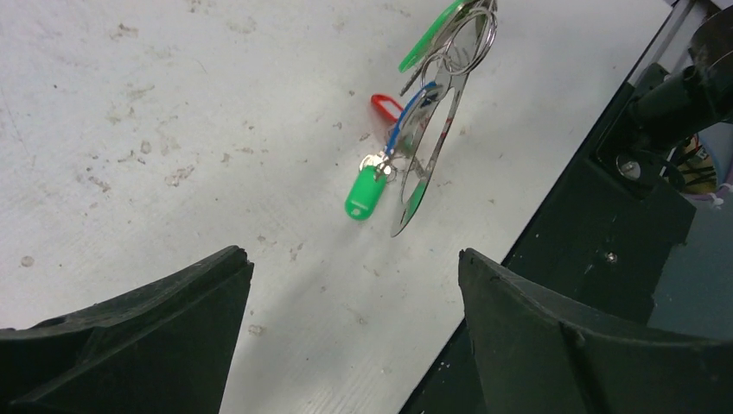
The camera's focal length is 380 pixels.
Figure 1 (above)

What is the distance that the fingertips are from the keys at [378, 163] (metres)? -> 0.164 meters
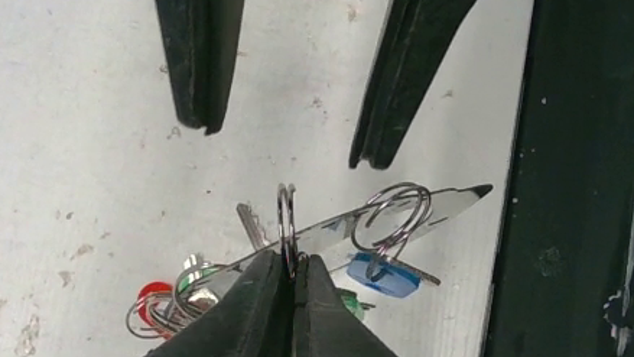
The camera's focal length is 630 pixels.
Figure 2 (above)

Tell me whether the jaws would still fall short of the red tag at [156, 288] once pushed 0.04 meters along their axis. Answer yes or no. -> yes
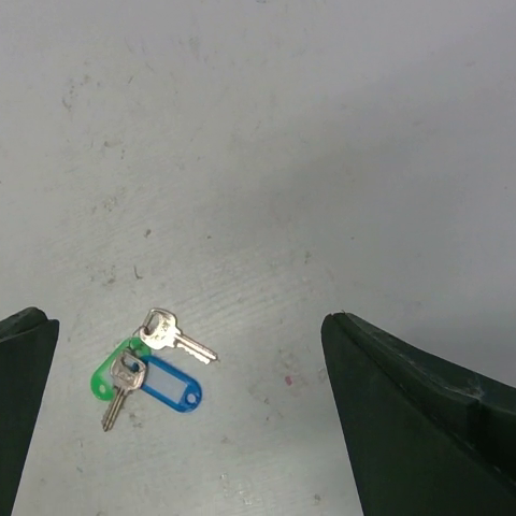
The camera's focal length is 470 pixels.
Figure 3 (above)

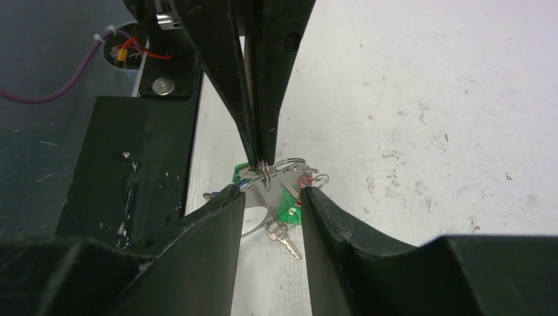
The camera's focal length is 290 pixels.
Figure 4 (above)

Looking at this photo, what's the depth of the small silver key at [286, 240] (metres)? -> 0.326 meters
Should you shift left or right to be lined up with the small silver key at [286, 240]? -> right
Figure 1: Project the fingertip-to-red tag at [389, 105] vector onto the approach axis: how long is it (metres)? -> 0.206 meters
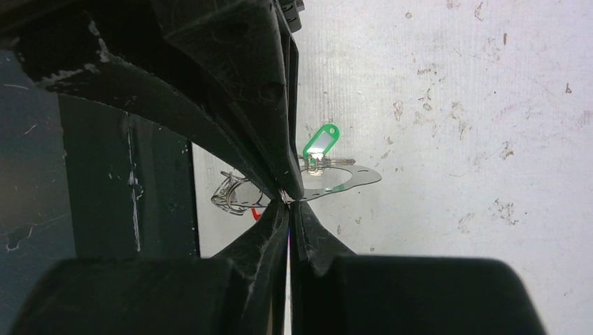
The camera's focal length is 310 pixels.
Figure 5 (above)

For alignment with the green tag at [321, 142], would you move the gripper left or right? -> right
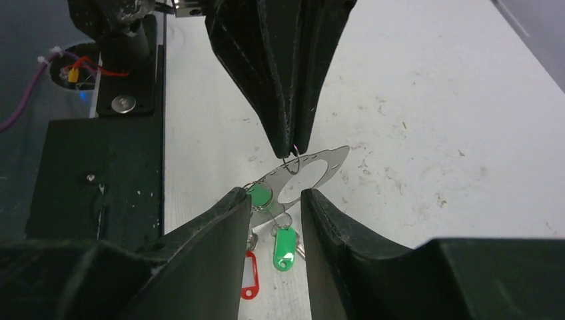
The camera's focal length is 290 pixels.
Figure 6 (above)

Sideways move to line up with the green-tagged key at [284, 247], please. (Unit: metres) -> 0.008 meters right
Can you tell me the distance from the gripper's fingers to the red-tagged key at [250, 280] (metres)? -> 0.192 meters
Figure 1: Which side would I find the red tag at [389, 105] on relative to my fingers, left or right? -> right
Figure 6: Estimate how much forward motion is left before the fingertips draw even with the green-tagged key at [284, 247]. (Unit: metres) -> 0.043 meters
